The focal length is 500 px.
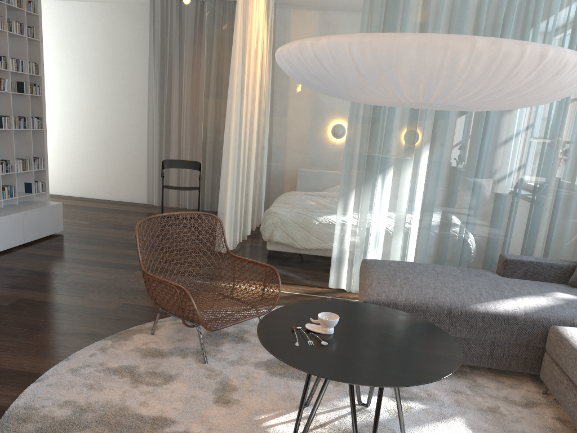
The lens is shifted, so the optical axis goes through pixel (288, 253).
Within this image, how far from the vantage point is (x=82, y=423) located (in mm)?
2132

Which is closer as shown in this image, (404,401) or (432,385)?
(404,401)

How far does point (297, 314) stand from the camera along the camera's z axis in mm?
2270

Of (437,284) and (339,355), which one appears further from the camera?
(437,284)

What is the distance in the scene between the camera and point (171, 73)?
6.67m

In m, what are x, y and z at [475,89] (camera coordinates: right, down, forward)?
(0.72, -0.63, 1.93)

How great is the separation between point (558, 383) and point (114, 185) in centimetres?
665

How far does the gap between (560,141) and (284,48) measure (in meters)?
2.32

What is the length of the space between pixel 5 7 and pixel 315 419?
442cm

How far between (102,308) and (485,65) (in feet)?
9.07

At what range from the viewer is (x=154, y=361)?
106 inches

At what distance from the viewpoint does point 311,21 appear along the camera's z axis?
11.5ft

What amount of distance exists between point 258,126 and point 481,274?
1.92 metres

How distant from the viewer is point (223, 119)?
377 centimetres

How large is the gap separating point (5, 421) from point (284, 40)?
2919 mm

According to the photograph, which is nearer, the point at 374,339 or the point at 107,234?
the point at 374,339

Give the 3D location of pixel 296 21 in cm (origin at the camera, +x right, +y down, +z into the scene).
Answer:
(5, -165, 353)

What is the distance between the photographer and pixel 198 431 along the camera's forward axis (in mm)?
2132

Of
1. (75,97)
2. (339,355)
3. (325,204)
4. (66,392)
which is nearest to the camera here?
(339,355)

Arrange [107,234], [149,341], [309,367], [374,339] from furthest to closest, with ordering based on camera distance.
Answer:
[107,234]
[149,341]
[374,339]
[309,367]

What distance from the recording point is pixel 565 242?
3.62m

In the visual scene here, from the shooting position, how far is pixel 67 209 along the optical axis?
663 cm

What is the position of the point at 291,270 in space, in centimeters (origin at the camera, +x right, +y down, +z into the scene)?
(2, 13, 397)
